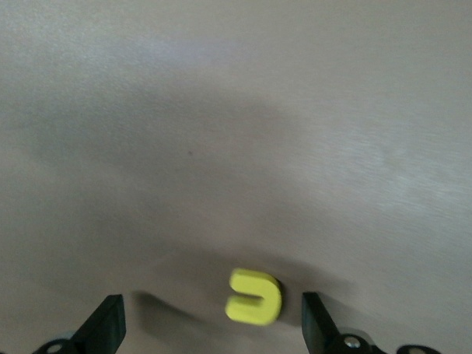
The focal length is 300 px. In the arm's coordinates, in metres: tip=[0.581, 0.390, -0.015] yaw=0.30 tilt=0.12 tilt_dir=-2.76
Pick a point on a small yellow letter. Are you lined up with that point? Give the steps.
Small yellow letter: at (256, 296)
Spot straight below the gripper: (213, 297)
Gap right in the picture ≈ 0.024 m
Gap up in the picture ≈ 0.009 m
Picture right, in the arm's axes = (cos(yaw), sin(yaw)) = (cos(0.30), sin(0.30)) = (0.955, 0.296)
Picture up, in the arm's axes = (-sin(yaw), cos(yaw)) = (-0.296, 0.955)
Move = gap right * picture right + gap up * picture up = 0.024 * (0.955, 0.296) + 0.009 * (-0.296, 0.955) = (0.020, 0.016) m
Target = tip + move = (0.581, 0.390) + (0.020, 0.016) = (0.601, 0.406) m
Length of the move = sqrt(0.020^2 + 0.016^2) = 0.026 m
Lined up (within 0.02 m)? 0.026 >= 0.02, so no
